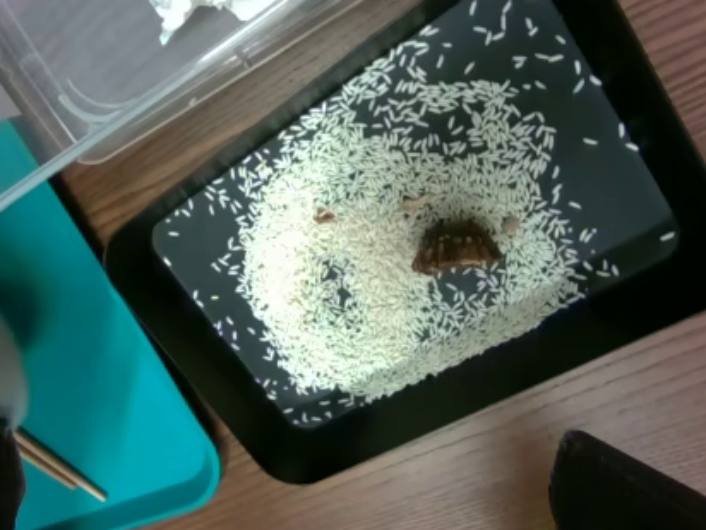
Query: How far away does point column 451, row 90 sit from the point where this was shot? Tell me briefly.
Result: It's 28.1 cm away.
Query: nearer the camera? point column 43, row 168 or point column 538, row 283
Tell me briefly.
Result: Point column 43, row 168, by the look of it.
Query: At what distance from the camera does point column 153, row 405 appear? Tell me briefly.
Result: Roughly 36.9 cm.
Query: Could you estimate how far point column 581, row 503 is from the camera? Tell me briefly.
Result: 9.2 cm from the camera.
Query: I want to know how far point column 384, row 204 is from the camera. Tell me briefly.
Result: It's about 30.4 cm away.
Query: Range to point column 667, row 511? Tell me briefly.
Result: Approximately 7.4 cm.
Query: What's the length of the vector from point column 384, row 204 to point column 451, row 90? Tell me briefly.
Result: About 6.7 cm.
